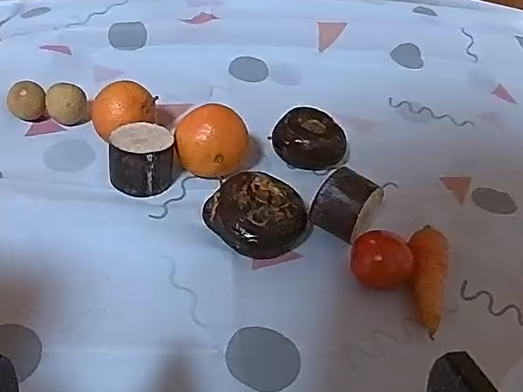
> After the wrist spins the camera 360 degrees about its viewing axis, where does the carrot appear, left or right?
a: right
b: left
a
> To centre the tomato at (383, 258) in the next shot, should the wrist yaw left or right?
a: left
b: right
b
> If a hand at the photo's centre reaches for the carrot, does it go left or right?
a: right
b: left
a
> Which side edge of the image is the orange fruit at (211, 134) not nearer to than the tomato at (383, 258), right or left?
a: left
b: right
b
